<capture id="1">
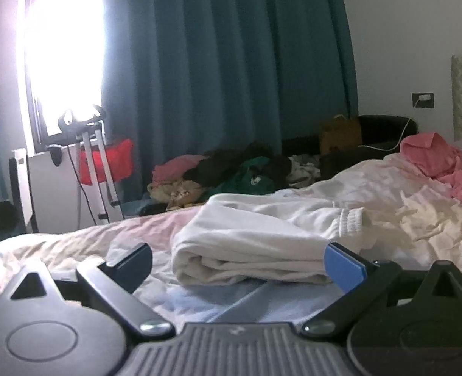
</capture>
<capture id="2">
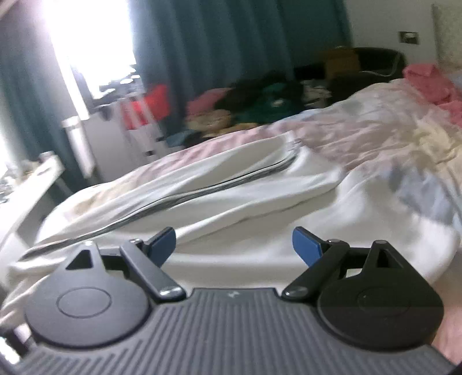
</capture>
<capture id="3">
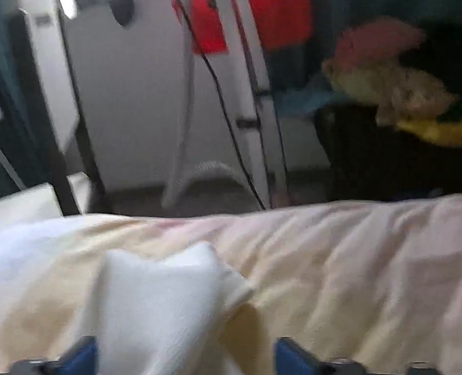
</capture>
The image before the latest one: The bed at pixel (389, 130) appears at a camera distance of 43 cm.
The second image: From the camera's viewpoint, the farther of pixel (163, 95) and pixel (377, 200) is pixel (163, 95).
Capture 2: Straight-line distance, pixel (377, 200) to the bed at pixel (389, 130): 28 cm.
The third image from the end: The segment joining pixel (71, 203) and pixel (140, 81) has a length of 94 cm.
